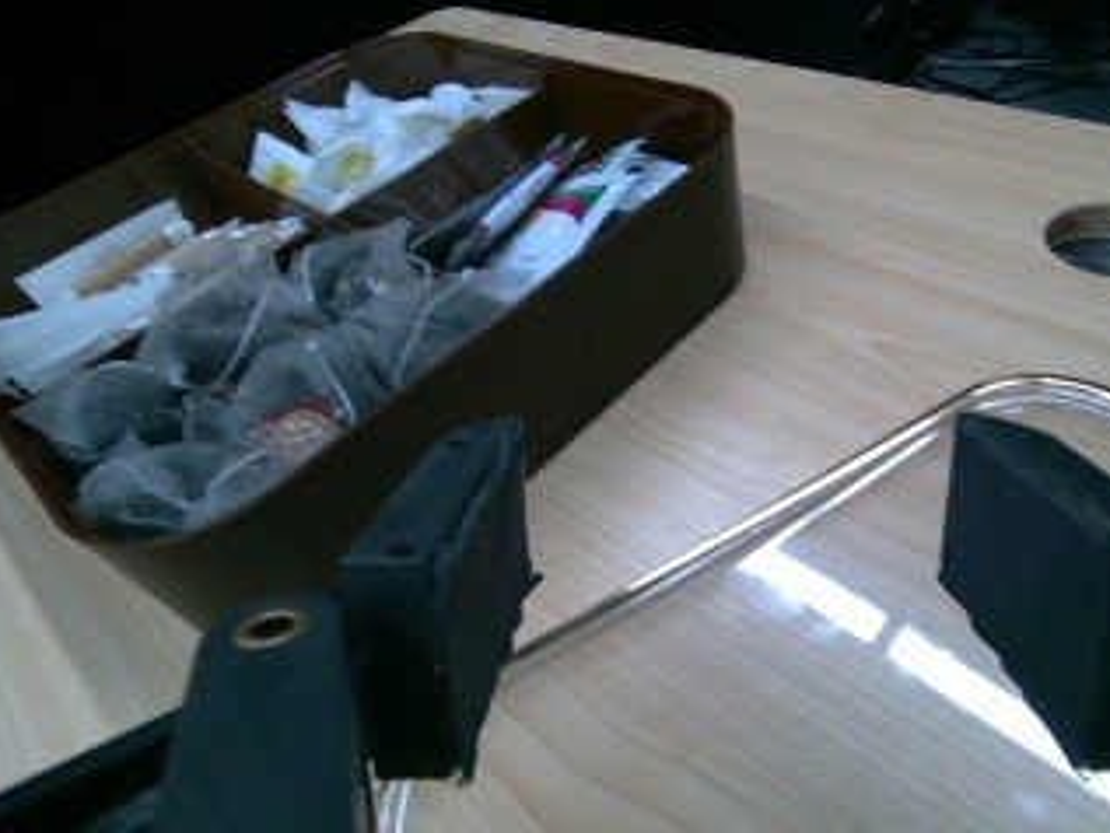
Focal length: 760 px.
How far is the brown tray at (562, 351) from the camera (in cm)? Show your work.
Physical size ≈ 24.5 cm
Opposite edges: (25, 471), (731, 122)
Apparent size = √((731 − 25)² + (471 − 122)²) = 788 px
Depth = focal length × physical size ÷ apparent size = 760 × 24.5 ÷ 788 = 23.6 cm
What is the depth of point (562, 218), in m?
0.282
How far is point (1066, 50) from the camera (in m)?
1.605
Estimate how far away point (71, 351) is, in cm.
25.8
